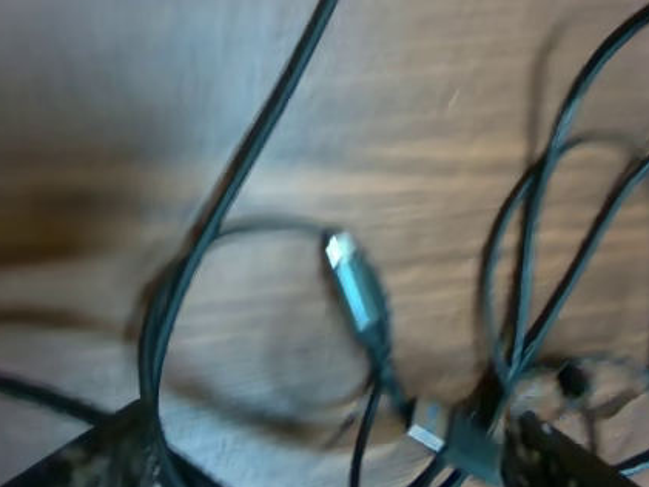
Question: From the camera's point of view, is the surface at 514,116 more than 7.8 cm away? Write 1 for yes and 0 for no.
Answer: 1

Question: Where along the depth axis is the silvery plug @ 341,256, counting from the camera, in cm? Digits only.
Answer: 15.2

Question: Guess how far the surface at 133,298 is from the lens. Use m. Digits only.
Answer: 0.138

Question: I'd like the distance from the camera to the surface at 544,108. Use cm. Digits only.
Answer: 17.4

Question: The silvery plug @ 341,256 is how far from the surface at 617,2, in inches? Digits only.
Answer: 5.4

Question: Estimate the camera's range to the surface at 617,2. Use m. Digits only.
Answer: 0.178

